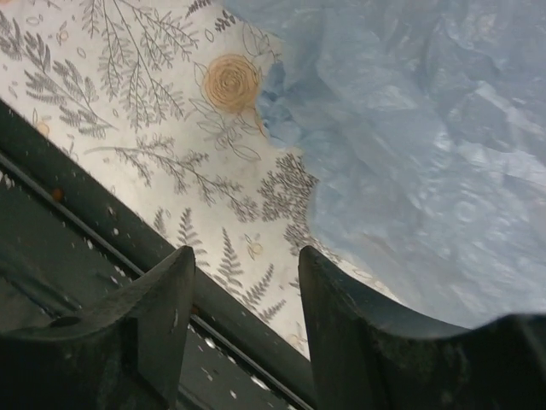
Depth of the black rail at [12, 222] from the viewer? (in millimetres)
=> 253 mm
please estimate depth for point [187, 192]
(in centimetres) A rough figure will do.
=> 26 cm
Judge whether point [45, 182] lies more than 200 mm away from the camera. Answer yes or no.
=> yes
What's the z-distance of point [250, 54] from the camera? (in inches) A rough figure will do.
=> 10 in
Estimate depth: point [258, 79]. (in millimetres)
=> 255 mm
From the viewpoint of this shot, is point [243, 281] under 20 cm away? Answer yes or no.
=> no
